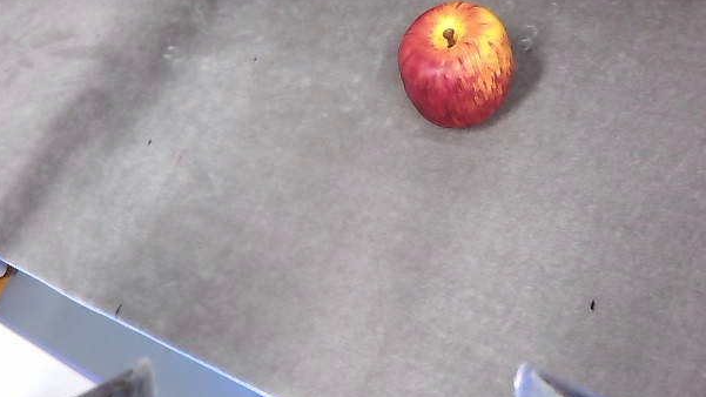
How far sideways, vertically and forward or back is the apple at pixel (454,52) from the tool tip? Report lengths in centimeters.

Right: 7.0 centimeters / up: 8.3 centimeters / forward: 23.6 centimeters.

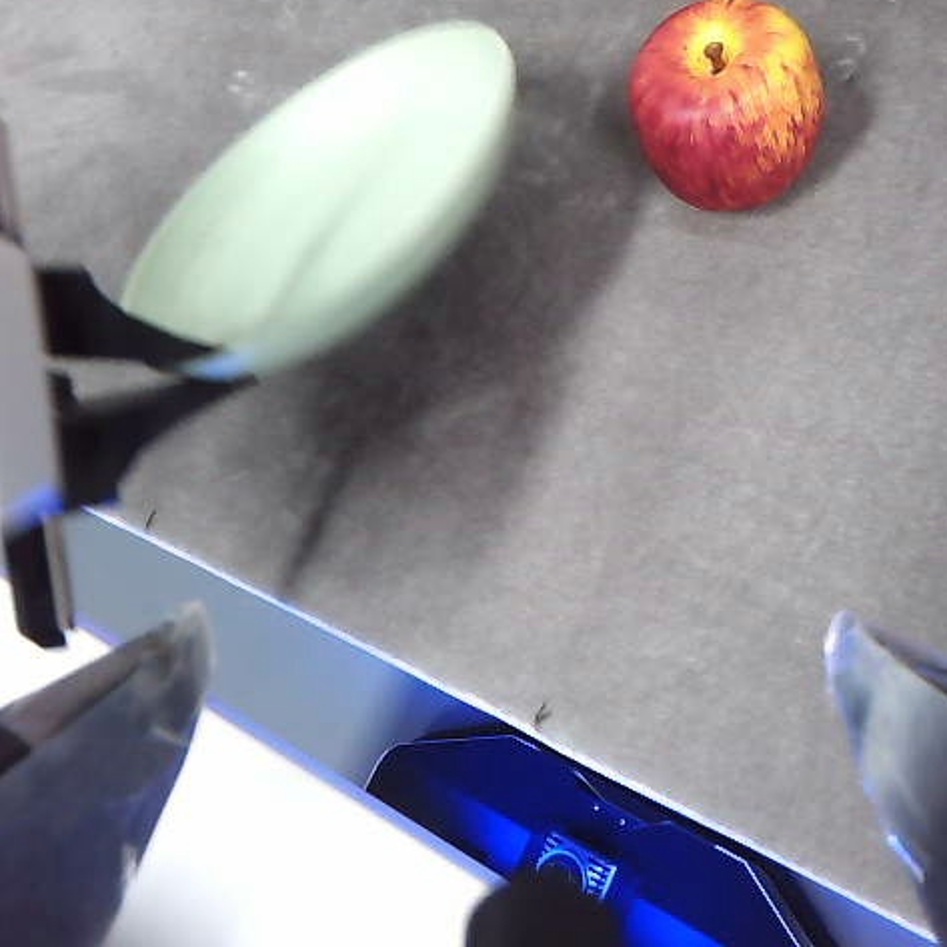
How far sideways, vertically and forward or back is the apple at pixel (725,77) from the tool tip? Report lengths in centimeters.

Right: 7.2 centimeters / up: 8.4 centimeters / forward: 23.7 centimeters.

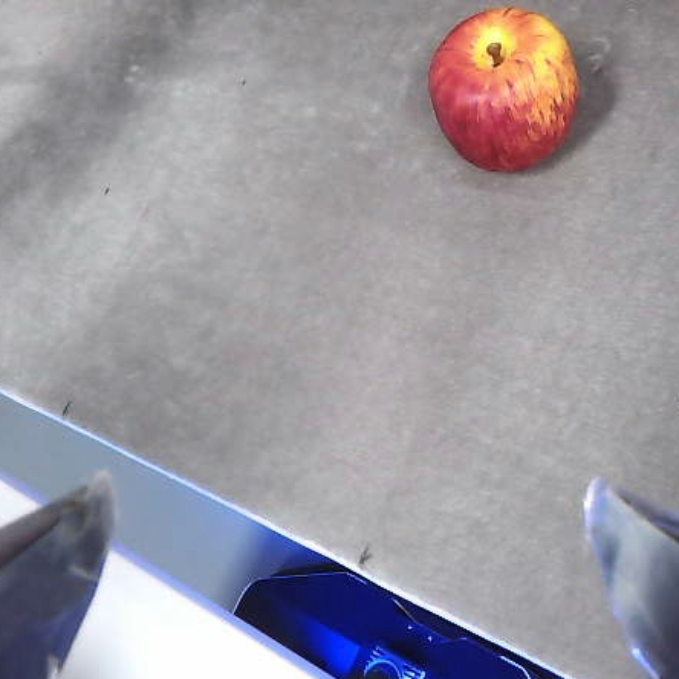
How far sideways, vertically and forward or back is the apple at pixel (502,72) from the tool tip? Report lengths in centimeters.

Right: 6.9 centimeters / up: 8.3 centimeters / forward: 23.7 centimeters.

